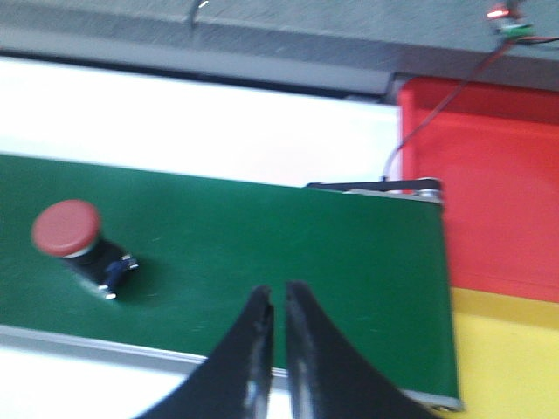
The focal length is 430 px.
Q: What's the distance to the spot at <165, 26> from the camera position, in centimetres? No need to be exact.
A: Roughly 47 centimetres.
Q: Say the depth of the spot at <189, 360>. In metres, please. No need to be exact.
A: The camera is 0.30 metres from the spot at <189, 360>.
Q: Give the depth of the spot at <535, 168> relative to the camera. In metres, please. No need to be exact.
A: About 0.47 metres.
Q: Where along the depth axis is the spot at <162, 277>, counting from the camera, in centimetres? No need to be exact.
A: Around 32 centimetres.
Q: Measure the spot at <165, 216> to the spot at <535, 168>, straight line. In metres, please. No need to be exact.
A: They're about 0.39 metres apart.
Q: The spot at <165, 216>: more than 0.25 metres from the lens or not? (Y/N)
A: Y.
